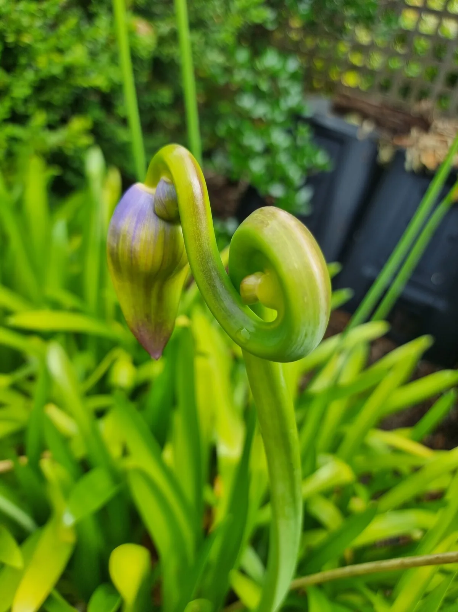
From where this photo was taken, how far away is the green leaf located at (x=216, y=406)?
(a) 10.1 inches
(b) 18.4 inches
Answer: (b) 18.4 inches
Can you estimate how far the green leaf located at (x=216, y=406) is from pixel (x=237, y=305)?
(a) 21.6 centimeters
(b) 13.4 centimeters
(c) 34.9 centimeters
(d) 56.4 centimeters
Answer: (a) 21.6 centimeters
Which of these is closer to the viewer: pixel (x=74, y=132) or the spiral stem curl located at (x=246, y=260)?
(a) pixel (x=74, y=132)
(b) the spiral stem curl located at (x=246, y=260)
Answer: (b) the spiral stem curl located at (x=246, y=260)
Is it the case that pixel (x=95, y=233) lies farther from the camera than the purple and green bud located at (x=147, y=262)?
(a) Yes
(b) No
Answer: (a) Yes
